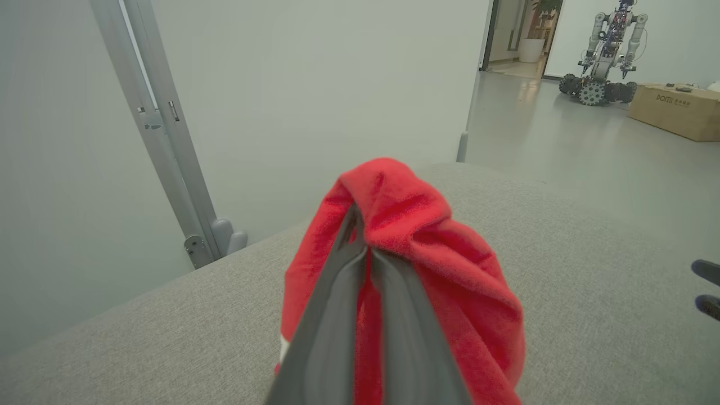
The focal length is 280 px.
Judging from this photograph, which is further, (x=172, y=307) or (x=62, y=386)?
(x=172, y=307)

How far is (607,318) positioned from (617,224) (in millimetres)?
201

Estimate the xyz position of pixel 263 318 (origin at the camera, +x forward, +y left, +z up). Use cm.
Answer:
(25.1, 8.8, -11.2)

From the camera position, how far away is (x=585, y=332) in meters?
0.238

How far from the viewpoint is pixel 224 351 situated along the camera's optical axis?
21.9 centimetres

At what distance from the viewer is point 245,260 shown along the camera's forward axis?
1.041 ft

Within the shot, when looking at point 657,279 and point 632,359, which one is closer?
point 632,359

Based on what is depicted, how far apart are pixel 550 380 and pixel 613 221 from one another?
0.965 ft

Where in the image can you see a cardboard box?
(675,109)

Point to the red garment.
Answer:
[439, 253]

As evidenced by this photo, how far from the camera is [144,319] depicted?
0.768 ft

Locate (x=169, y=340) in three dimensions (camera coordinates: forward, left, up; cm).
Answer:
(22.1, 15.7, -11.8)

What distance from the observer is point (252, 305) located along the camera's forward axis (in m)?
0.262

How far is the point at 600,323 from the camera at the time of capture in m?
0.241

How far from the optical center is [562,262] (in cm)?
30.9

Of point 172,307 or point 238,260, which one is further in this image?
point 238,260

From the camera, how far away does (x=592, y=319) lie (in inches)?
9.72

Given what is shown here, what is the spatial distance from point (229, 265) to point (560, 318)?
330 millimetres

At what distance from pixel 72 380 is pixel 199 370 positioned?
88mm
